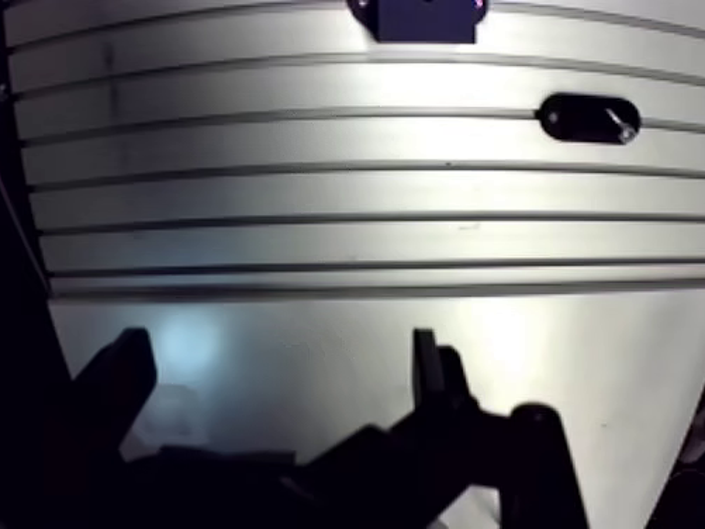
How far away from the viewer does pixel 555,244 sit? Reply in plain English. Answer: The estimated depth of pixel 555,244 from the camera is 0.518 m.
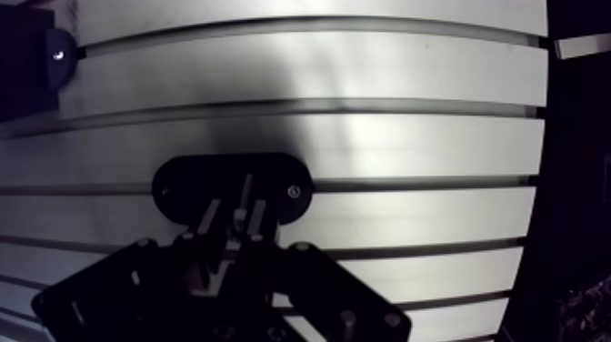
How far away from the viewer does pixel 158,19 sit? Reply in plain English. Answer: The estimated depth of pixel 158,19 from the camera is 0.188 m.
